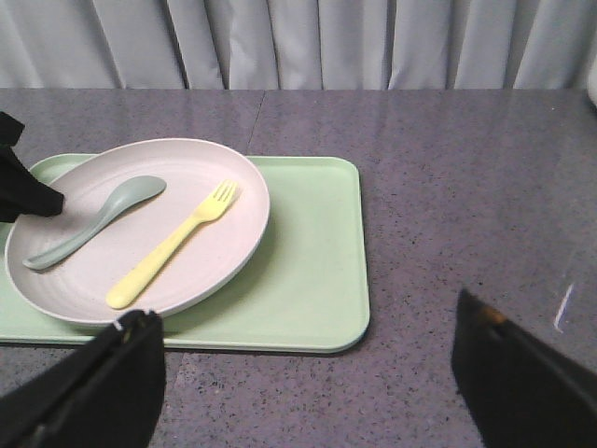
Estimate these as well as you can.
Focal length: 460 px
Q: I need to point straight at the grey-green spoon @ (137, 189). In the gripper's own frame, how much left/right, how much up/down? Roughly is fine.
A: left: 7 inches; down: 3 inches
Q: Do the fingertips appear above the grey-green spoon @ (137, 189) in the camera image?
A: no
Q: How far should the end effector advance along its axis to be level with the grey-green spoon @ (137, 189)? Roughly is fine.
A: 15 inches
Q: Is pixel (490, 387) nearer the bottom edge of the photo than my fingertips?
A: yes
